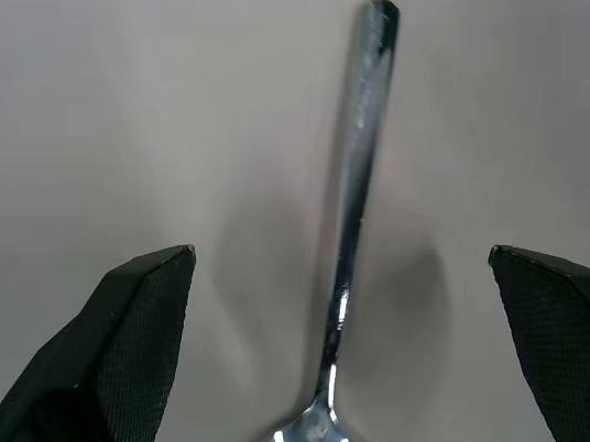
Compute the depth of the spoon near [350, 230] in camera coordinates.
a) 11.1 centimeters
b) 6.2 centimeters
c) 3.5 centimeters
a) 11.1 centimeters

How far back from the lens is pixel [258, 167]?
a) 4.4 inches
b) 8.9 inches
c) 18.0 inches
a) 4.4 inches

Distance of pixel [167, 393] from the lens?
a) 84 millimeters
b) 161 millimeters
a) 84 millimeters

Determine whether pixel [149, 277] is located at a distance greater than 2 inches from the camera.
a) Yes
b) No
a) Yes

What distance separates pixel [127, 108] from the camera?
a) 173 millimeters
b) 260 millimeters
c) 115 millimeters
c) 115 millimeters

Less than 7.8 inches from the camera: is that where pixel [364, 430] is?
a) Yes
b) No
a) Yes

